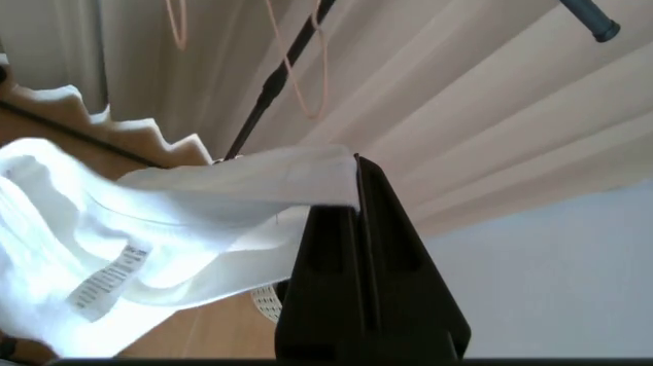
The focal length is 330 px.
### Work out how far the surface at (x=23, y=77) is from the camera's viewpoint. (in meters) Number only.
1.057

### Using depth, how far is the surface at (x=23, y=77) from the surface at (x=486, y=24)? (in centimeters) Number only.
134.2

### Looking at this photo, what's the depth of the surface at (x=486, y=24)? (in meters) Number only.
0.641

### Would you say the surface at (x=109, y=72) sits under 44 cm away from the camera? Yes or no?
No

